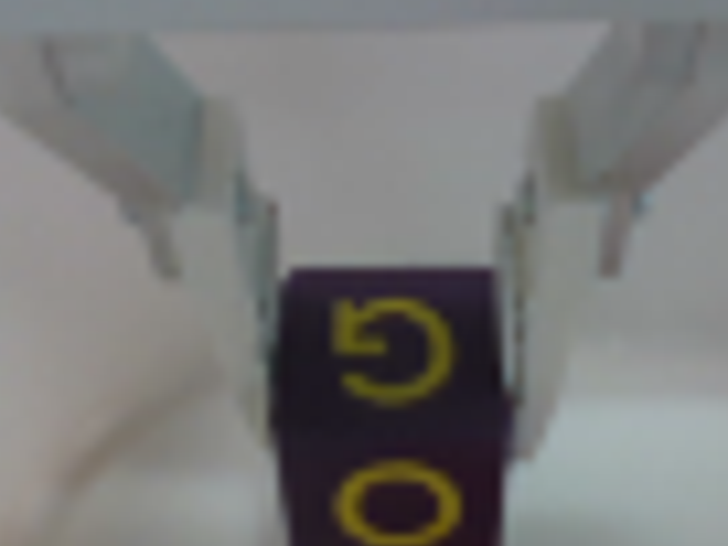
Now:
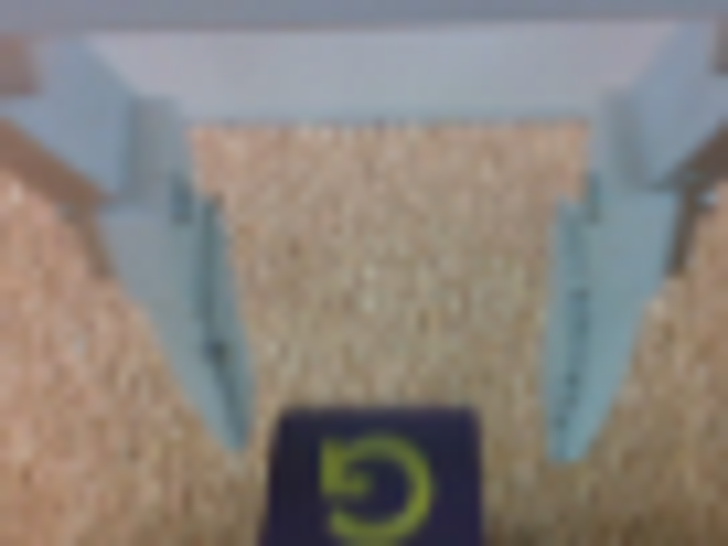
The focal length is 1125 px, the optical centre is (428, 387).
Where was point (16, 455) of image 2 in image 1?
out of view
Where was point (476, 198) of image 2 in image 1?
out of view
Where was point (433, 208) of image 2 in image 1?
out of view
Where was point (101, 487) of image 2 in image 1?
out of view
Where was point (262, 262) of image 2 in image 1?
out of view
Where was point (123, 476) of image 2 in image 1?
out of view
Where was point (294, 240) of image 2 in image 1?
out of view
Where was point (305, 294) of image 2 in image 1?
out of view
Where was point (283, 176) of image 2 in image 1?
out of view
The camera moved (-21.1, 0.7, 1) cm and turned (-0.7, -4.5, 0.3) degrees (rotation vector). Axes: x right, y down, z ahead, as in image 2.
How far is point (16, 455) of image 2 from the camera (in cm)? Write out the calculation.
Same point in image 1: out of view, so can't triangulate
Depth ≈ 22.7 cm
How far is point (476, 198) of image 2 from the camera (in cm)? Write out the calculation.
Same point in image 1: out of view, so can't triangulate
Depth ≈ 28.5 cm
